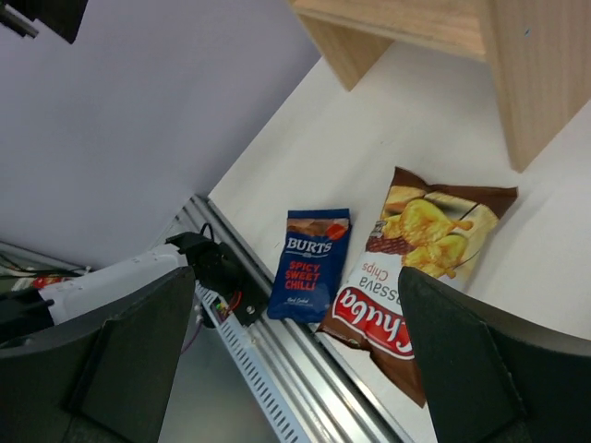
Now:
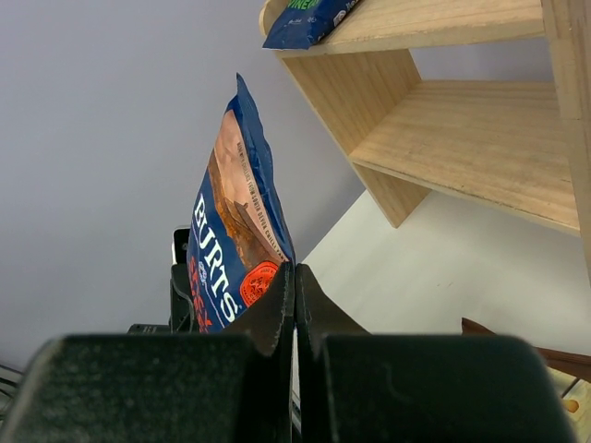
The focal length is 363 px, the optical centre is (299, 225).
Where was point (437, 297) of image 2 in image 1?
[379, 154]
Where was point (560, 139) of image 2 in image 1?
out of view
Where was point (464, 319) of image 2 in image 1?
[397, 168]
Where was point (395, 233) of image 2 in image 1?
[348, 97]
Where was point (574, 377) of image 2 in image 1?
[475, 203]
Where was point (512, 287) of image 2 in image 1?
[447, 138]
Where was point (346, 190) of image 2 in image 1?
[304, 56]
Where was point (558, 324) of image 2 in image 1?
[479, 168]
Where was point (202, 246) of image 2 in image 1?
moved
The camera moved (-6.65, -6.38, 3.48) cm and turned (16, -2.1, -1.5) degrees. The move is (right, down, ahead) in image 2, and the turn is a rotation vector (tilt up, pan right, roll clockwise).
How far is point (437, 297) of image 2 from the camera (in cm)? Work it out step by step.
In image 1: (379, 154)
Lens distortion: small
Without the rotation = (379, 154) rotated by (-16, 2.1, 1.5) degrees = (392, 258)
Parallax in x = 392 - 437 = -45 px
Pixels from centre = 392 - 299 = 93 px
Depth = (focal length * move right - pixels from centre * move ahead) / parallax = (363 * (-6.65) - 93 * 3.48) / (-45) = (-2413.95 - 323.64) / (-45) = -2737.59 / (-45) = 60.8 cm
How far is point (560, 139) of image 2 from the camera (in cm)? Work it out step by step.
In image 1: out of view, so can't triangulate
Depth by eye: about 40.3 cm
